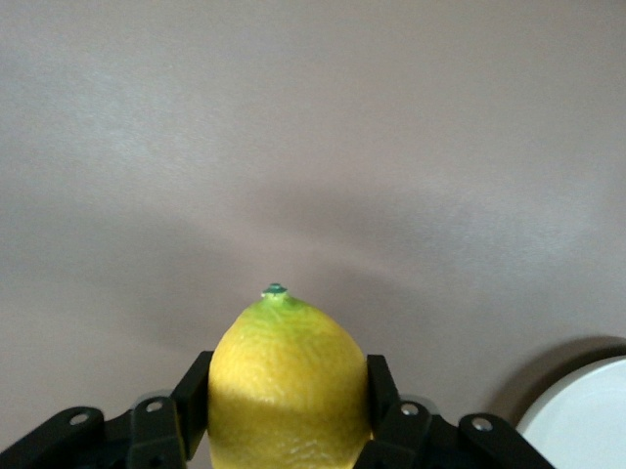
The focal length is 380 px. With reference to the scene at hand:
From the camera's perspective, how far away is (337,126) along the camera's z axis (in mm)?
248

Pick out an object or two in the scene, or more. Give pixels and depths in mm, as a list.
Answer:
- lemon (283, 376): 118 mm

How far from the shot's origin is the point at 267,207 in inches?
9.94

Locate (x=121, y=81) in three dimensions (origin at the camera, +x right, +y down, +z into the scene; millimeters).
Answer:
(-119, -97, 231)

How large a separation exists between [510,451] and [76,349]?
26.7 cm

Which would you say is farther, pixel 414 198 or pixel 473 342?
pixel 473 342

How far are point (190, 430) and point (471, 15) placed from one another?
0.924ft

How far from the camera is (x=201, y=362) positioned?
148 mm

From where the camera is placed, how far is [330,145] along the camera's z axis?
0.250 metres

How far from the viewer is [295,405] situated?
4.51 inches

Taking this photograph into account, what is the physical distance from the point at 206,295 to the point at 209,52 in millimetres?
157

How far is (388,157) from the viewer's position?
0.255 meters

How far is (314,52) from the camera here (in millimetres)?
239

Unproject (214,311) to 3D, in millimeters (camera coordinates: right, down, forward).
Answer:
(-70, 50, 261)

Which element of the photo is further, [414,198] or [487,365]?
[487,365]

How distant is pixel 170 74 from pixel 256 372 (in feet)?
0.644

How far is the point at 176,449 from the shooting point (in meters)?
0.091

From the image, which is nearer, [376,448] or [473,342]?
[376,448]
